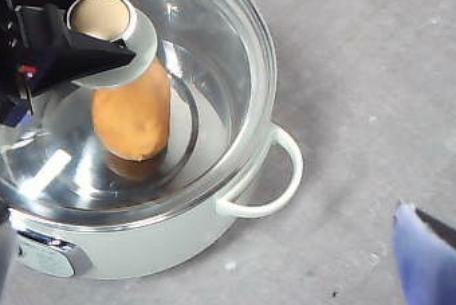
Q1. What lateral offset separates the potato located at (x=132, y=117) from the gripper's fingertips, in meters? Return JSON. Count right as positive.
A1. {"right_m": -0.054}

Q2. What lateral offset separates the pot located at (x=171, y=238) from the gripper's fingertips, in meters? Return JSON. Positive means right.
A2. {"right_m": -0.023}

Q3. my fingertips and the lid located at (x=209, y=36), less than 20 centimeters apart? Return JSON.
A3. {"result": false}

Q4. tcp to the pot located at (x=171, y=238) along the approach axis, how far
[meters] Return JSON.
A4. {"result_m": 0.230}

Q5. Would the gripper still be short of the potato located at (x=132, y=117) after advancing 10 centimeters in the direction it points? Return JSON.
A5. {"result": true}

